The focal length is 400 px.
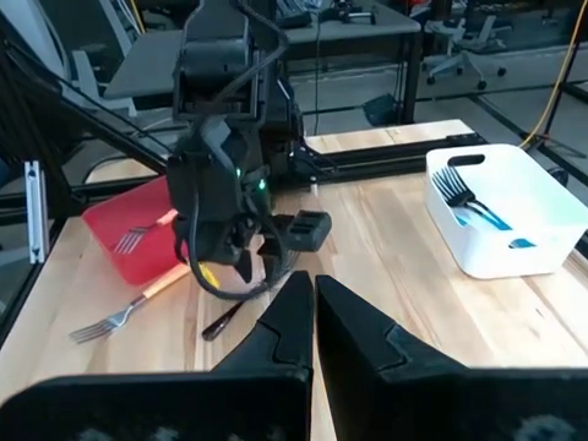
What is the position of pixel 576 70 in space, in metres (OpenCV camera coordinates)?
(2.385, -1.268, 3.380)

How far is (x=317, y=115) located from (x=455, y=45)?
1.441 m

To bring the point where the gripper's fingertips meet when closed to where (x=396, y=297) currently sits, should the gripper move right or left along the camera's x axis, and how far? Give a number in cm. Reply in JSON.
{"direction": "right", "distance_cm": 11.6}

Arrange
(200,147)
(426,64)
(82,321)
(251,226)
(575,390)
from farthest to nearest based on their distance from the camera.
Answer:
(426,64), (82,321), (251,226), (200,147), (575,390)

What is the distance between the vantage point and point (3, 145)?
2.382 metres

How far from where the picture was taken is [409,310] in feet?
1.524

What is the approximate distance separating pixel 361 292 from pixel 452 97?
3138 millimetres

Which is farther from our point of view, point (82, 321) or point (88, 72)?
point (88, 72)

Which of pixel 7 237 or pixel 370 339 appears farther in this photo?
pixel 7 237

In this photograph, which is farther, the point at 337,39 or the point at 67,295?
the point at 337,39

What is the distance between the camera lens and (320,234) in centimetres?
40.8

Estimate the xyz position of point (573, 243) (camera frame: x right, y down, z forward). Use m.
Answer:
(0.323, 0.026, 0.463)

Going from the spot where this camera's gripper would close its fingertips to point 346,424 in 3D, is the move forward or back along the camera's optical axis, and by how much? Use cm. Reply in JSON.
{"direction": "back", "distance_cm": 3.4}

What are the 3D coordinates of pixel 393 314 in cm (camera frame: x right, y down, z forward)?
(11.5, 10.8, 46.1)

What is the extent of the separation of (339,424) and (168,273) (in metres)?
0.478

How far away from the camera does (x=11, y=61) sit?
0.501 m

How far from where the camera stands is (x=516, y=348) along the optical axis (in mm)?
417

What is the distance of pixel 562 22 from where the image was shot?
138.58 inches

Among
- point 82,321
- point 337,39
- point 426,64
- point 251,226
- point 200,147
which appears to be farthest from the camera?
point 426,64

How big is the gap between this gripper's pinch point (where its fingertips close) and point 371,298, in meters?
0.390

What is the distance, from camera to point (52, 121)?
562 millimetres

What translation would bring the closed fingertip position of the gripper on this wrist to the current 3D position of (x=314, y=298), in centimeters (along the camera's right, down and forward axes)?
(-0.3, -0.1, -2.1)

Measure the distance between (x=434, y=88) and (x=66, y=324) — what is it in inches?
135.23

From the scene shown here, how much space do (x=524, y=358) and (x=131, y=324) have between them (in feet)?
1.426

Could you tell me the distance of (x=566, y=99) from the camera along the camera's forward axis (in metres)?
3.029

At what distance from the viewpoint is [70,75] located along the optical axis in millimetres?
2058

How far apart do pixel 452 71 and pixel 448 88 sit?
11.27 inches
